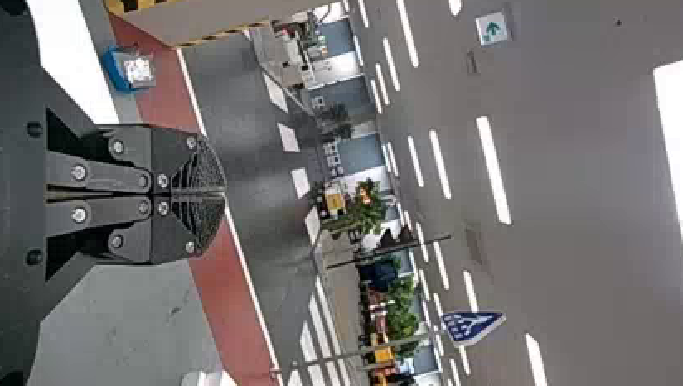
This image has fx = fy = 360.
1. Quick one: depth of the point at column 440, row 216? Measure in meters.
About 7.872m.
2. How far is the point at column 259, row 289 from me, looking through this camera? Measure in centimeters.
About 345.8cm.
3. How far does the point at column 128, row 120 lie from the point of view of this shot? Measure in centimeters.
About 201.8cm.
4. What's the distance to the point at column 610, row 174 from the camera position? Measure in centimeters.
About 227.6cm.
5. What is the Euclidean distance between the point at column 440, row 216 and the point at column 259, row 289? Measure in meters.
About 5.325m.
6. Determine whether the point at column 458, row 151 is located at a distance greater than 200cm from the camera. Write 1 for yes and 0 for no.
1
